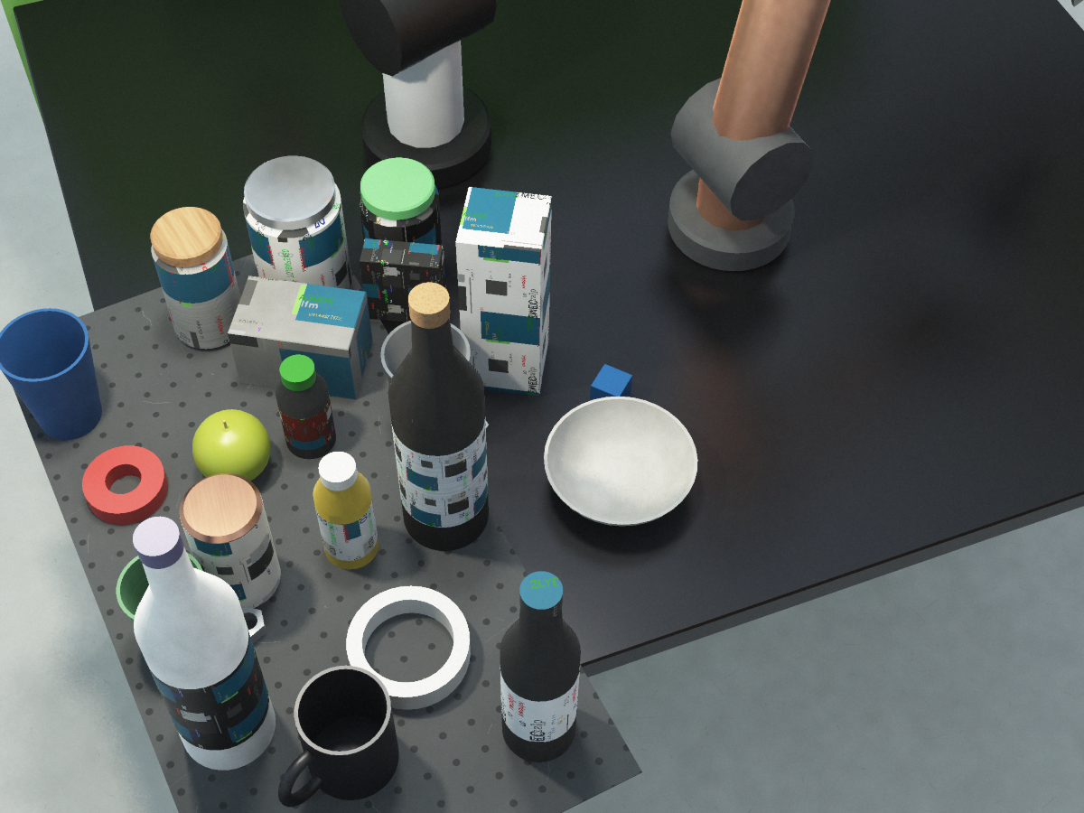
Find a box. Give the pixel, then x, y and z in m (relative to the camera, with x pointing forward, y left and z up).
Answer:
[505,286], at (1.316, 0.031, 0.103)

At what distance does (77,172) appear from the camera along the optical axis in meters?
1.602

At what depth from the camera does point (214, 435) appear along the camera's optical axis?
1.334 m

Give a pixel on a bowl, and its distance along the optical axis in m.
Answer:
(621,461), 1.393 m

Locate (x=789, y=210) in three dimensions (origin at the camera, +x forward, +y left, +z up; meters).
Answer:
(1.533, -0.248, 0.196)

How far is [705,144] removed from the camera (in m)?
1.447

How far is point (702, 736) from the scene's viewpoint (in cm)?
194.4

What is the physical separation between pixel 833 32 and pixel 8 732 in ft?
4.347

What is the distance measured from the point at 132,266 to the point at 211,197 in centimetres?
11.6

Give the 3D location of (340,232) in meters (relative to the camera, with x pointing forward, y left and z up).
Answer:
(1.427, 0.188, 0.162)

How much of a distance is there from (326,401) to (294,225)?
165 millimetres

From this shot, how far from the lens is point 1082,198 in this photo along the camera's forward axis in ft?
5.231

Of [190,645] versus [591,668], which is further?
[591,668]

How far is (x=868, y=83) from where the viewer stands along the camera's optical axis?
1.692 m

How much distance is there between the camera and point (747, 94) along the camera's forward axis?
1.384 metres

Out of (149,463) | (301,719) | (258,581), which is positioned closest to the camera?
(301,719)

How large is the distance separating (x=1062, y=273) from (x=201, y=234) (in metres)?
0.843

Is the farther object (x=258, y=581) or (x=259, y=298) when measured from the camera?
(x=259, y=298)

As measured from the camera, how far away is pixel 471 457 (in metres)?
1.240
